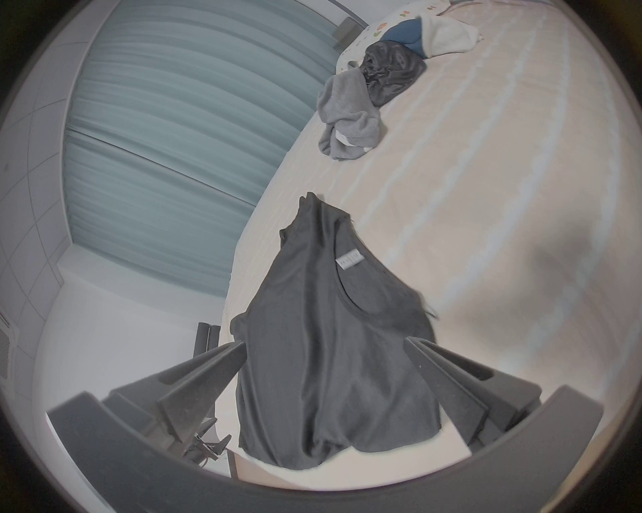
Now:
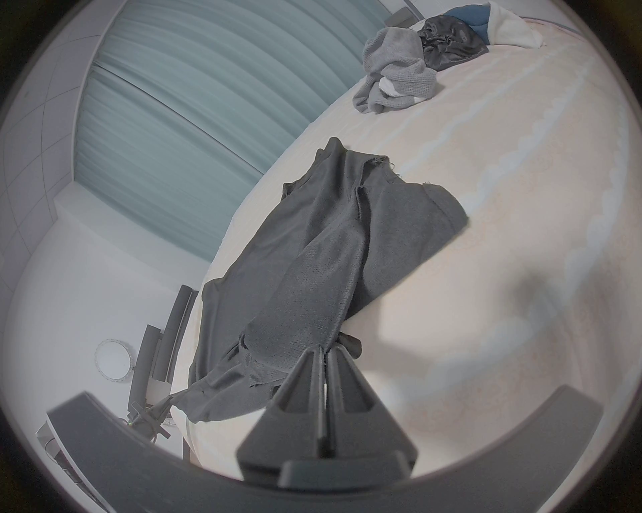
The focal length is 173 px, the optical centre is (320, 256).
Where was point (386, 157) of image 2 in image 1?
[348, 215]
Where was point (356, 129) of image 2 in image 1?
[326, 176]
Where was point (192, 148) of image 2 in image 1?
[182, 195]
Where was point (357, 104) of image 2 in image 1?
[323, 149]
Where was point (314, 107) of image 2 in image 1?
[285, 133]
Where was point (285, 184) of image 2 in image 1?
[281, 231]
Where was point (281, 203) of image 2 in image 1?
[282, 249]
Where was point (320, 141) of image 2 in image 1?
[300, 181]
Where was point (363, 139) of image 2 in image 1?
[332, 189]
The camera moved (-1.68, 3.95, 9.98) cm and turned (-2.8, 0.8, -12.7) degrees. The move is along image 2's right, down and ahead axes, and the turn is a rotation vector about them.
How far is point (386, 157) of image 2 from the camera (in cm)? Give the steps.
Match in image 1: (348, 215)
Lens distortion: too large to triangulate
Depth by eye ~ 16.7 cm
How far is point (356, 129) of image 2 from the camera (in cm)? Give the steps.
Match in image 1: (326, 176)
Lens distortion: too large to triangulate
Depth by eye ~ 27.9 cm
